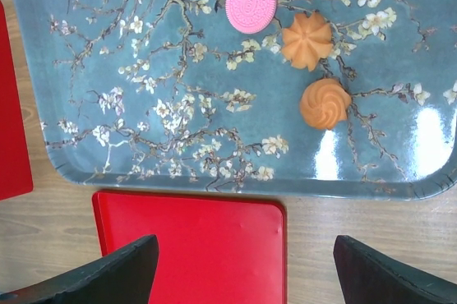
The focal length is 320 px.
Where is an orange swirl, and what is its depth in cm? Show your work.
Location: (325, 102)
Endpoints: (304, 117), (344, 91)
Size in pixels = √((344 - 304)² + (117 - 91)²) = 48 px
Physical size ≈ 3.8 cm
Depth = focal length · physical size / size in pixels = 320 · 3.8 / 48 = 25.3 cm
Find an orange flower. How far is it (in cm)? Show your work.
Location: (306, 39)
Endpoints: (307, 16), (307, 66)
Size in pixels = 66 - 16 = 50 px
Physical size ≈ 3.8 cm
Depth = focal length · physical size / size in pixels = 320 · 3.8 / 50 = 24.3 cm
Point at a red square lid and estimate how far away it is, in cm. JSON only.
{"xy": [218, 301], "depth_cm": 38.6}
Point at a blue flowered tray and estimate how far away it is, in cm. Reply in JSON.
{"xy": [159, 98], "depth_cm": 33.2}
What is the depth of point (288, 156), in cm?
30.0
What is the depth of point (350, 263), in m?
0.131
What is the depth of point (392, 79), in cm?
25.2
